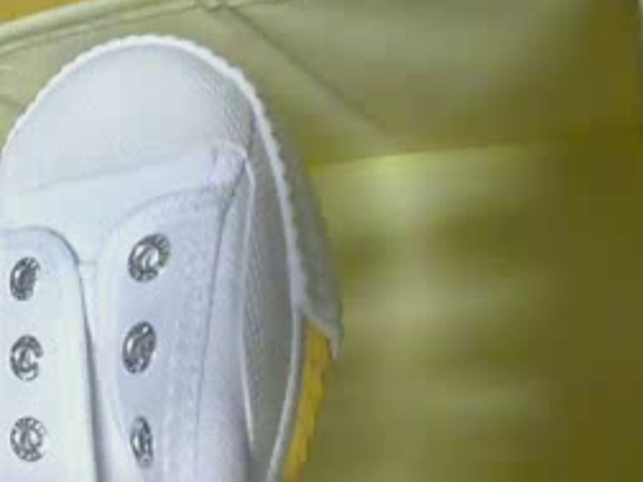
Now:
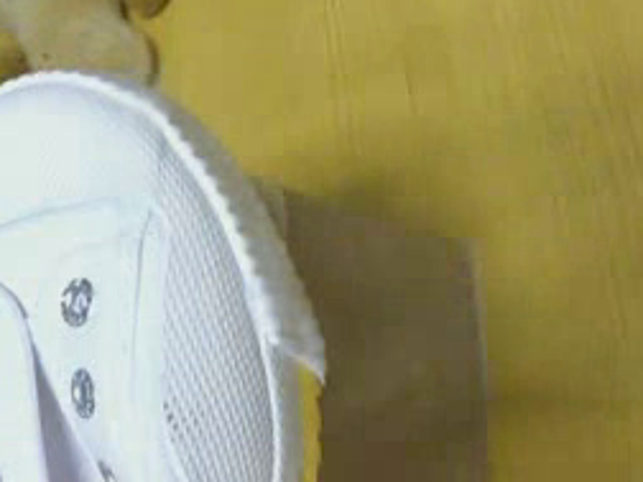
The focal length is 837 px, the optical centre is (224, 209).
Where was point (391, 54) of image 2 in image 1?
out of view
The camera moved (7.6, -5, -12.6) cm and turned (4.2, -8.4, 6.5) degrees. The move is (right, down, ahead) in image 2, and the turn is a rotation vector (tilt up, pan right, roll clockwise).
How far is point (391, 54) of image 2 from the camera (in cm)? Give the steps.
Match in image 1: out of view, so can't triangulate
Depth ≈ 43.6 cm
